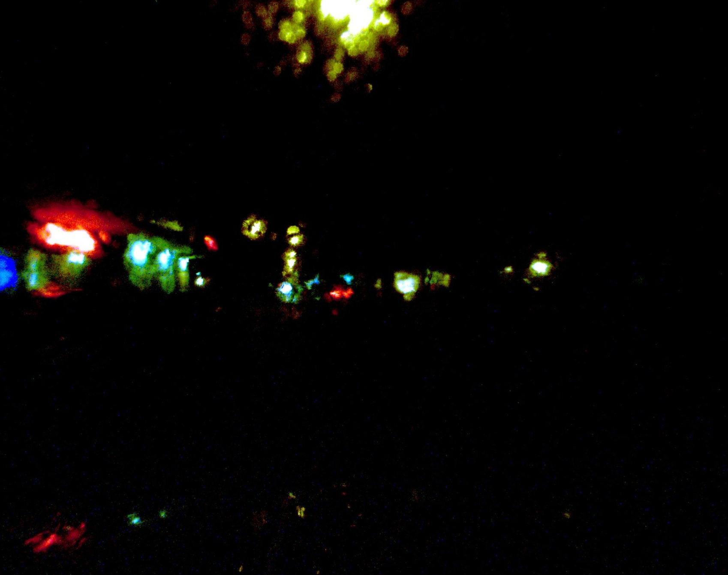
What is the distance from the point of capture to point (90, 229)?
11.6 meters

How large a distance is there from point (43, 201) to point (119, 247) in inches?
301

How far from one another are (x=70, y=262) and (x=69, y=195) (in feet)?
14.6

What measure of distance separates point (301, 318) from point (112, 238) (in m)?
9.71

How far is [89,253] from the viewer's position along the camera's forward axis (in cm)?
1216

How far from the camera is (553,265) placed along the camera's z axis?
14929mm

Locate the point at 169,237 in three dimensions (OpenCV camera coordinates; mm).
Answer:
(-8419, -2150, 15510)

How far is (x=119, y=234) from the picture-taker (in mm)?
13160

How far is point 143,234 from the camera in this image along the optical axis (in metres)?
13.6

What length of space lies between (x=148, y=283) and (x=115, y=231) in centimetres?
630

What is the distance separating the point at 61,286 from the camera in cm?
1139

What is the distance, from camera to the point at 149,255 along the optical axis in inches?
713

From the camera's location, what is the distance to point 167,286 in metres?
21.1

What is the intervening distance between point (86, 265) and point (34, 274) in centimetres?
290

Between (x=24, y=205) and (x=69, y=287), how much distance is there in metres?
5.51

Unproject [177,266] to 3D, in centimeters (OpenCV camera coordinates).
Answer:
(-1205, -135, 2318)

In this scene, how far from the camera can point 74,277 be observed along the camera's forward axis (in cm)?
1211

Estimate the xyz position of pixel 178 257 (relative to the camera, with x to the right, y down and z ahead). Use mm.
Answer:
(-11626, -1866, 22396)
